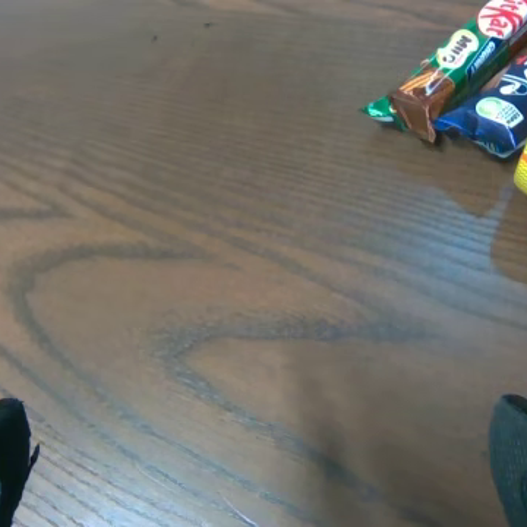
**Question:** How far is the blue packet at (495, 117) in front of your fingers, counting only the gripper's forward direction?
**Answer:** 0.137 metres

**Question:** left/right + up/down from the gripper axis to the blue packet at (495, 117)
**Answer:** right: 0.103 metres, then up: 0.043 metres

